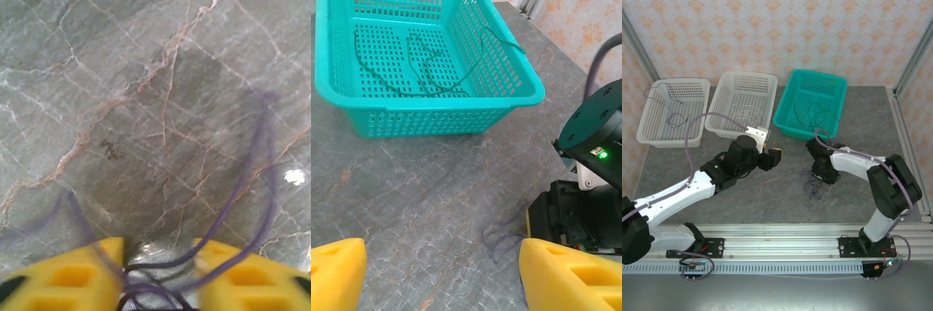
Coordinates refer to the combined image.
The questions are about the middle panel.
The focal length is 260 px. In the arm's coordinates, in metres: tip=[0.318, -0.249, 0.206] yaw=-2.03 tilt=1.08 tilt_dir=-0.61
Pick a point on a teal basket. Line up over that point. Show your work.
Teal basket: pixel (429, 120)
Where the gripper would land: (393, 302)
Offset right in the image ≈ 0.019 m
Offset up in the image ≈ 0.191 m
Image right, in the arm's axes = (cos(yaw), sin(yaw)) = (cos(-2.03), sin(-2.03)) = (-0.443, -0.896)
Image up, in the arm's axes = (-sin(yaw), cos(yaw)) = (0.896, -0.443)
Move = offset right × image right + offset up × image up = 0.019 × (-0.443, -0.896) + 0.191 × (0.896, -0.443) = (0.163, -0.102) m
New position = tip + move = (0.318, -0.249) + (0.163, -0.102) = (0.481, -0.351) m
Distance to move = √(0.163² + (-0.102)²) = 0.192 m
Already lined up (within 0.02 m)? 0.192 ≥ 0.02, so no
